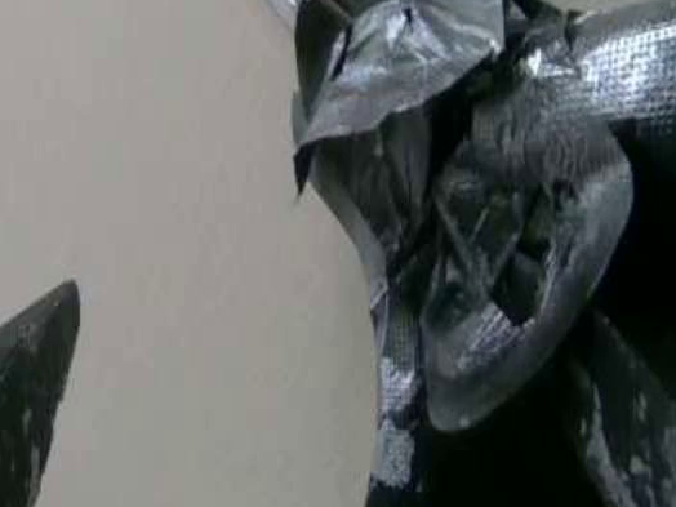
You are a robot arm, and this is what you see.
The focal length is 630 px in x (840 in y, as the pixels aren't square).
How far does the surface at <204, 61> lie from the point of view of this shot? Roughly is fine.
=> 0.20m or so.
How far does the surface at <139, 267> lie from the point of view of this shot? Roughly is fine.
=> 0.23m or so.
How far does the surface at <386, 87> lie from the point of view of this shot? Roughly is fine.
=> 0.13m or so.
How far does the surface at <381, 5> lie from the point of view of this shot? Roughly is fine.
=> 0.14m or so.
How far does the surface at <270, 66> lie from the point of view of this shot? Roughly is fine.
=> 0.19m or so.
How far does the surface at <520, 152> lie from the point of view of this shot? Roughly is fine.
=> 0.12m or so.
